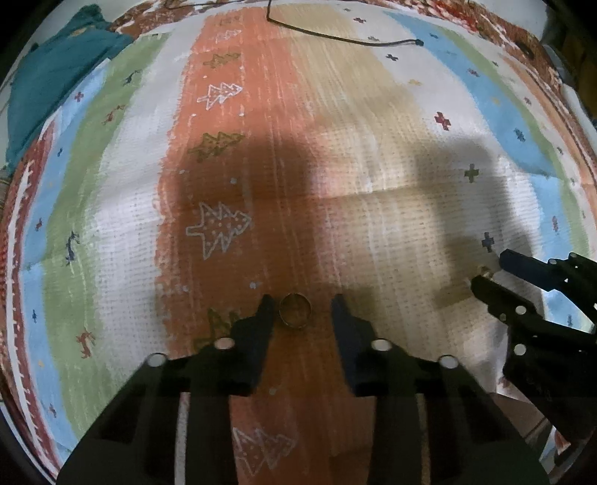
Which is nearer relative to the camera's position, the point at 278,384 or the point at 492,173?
the point at 278,384

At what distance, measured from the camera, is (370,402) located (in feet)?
0.35

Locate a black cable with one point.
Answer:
[336,38]

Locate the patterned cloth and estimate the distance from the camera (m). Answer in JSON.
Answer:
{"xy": [335, 168], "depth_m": 0.141}

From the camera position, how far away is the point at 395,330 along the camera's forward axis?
12.0 centimetres

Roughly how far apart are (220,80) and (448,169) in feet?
0.70

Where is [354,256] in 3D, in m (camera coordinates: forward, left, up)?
(0.129, -0.030, -0.006)

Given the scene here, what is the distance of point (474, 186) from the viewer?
0.14 metres

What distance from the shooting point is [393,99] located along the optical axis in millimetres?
158

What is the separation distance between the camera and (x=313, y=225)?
0.436 feet

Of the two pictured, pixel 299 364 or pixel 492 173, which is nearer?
pixel 299 364

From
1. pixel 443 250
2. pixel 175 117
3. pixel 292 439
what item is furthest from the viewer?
pixel 175 117

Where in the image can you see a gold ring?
(295, 310)

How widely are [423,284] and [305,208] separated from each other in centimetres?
8.7

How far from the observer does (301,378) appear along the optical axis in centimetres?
10.9

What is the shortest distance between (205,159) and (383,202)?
0.399 ft

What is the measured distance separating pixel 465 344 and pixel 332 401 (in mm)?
96

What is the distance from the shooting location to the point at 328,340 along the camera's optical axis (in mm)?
117

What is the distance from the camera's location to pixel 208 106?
0.15 meters

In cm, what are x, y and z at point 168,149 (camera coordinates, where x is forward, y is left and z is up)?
(14.2, 10.2, 7.3)
